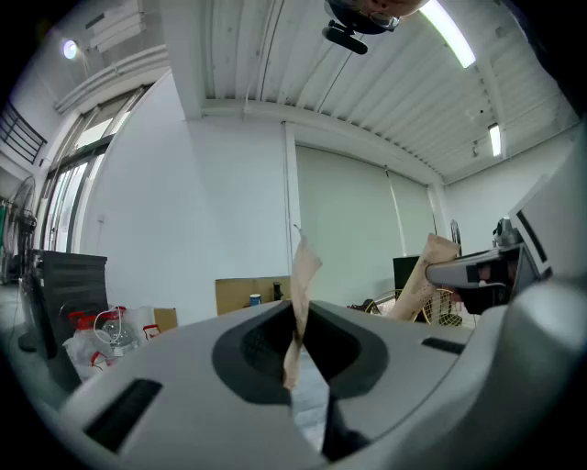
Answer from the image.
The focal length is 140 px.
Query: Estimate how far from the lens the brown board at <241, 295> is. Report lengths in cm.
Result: about 92.2 cm
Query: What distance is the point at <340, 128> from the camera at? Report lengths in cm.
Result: about 151.9 cm
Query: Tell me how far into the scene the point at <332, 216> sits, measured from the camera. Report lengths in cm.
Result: about 147.7 cm
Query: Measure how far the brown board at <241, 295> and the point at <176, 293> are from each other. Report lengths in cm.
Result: about 50.4 cm
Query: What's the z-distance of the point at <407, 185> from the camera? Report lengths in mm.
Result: about 2227 mm
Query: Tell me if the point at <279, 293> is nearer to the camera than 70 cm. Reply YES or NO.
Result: NO
